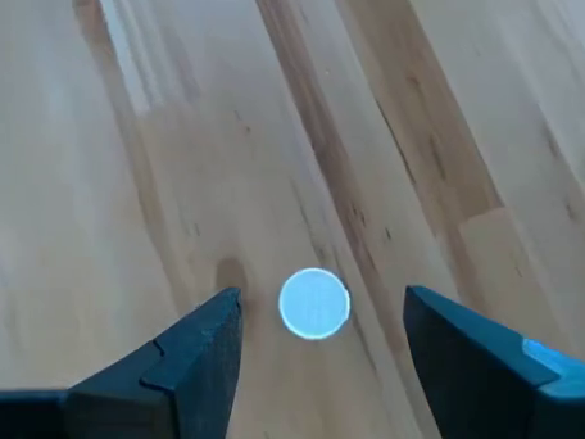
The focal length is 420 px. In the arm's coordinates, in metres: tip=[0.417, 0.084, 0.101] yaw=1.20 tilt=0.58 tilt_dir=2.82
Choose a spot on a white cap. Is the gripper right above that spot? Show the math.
White cap: pixel (314, 297)
Going straight down, the gripper lands at: (323, 308)
Offset right in the image: about -0.003 m
Offset up in the image: about 0.004 m
Image right, in the arm's axes = (cos(yaw), sin(yaw)) = (cos(1.20), sin(1.20)) = (0.362, 0.932)
Image up, in the arm's axes = (-sin(yaw), cos(yaw)) = (-0.932, 0.362)
Move = offset right * image right + offset up * image up = -0.003 * (0.362, 0.932) + 0.004 * (-0.932, 0.362) = (-0.005, -0.001) m
New position = tip + move = (0.417, 0.084) + (-0.005, -0.001) = (0.412, 0.083) m
Length of the move = sqrt((-0.005)^2 + (-0.001)^2) = 0.005 m
Lined up (within 0.02 m)? 0.005 < 0.02, so yes
